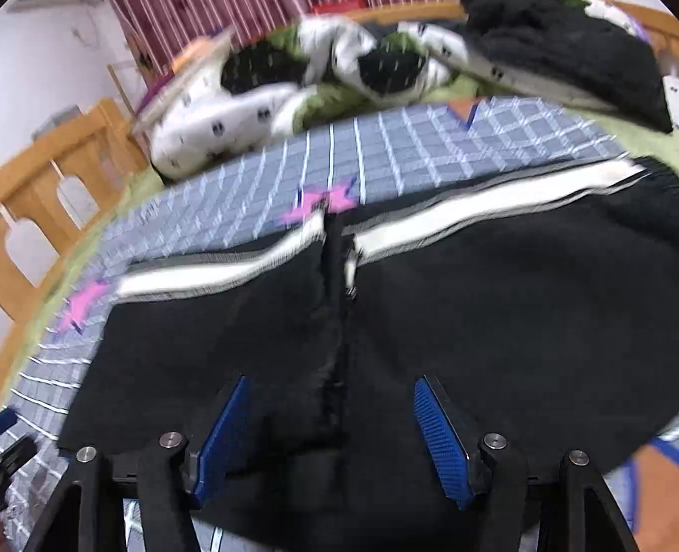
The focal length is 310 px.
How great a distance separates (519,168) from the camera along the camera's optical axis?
0.25 meters

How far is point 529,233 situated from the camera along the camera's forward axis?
199mm

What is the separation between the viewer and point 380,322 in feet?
0.63

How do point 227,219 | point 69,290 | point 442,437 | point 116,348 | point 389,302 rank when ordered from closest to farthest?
point 442,437 < point 389,302 < point 116,348 < point 227,219 < point 69,290

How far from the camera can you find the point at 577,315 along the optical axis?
15.1 centimetres

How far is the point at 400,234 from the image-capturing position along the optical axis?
9.94 inches

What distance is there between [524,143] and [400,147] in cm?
17.6

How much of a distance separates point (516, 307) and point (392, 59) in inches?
20.40

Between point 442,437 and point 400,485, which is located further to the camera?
point 400,485

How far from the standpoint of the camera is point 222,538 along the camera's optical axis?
0.12 metres

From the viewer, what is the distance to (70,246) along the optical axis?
0.63m

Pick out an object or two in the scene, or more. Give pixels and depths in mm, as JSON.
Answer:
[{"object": "pants", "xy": [477, 320], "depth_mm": 173}]

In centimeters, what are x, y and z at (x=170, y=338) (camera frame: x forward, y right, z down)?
(23.0, -14.3, 5.1)

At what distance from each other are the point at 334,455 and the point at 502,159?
0.36 metres

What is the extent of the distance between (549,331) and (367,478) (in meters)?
0.13

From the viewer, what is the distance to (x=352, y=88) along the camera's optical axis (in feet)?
1.74

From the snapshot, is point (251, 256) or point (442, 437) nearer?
point (442, 437)

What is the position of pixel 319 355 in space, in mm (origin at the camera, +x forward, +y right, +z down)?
(181, -12, 47)
